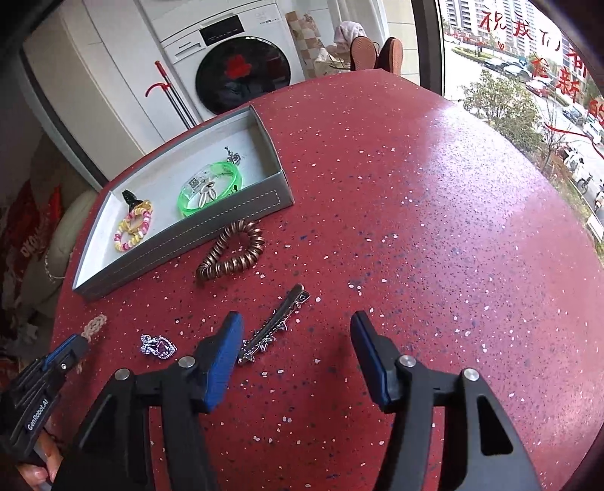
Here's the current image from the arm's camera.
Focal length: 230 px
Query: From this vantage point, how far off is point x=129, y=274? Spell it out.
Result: Twenty centimetres
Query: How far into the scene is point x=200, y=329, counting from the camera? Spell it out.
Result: Sixteen centimetres
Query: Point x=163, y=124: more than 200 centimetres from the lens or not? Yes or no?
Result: No
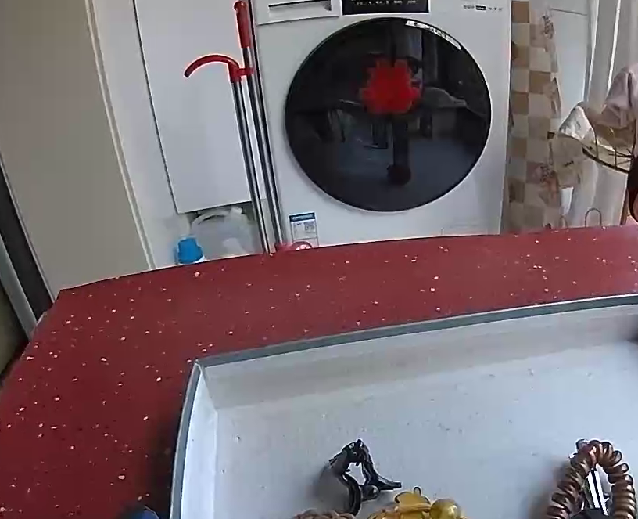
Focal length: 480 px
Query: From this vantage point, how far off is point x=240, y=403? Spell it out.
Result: Twenty-five centimetres
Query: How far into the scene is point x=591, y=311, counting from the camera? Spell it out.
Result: Twenty-five centimetres
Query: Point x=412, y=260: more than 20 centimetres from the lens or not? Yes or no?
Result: Yes
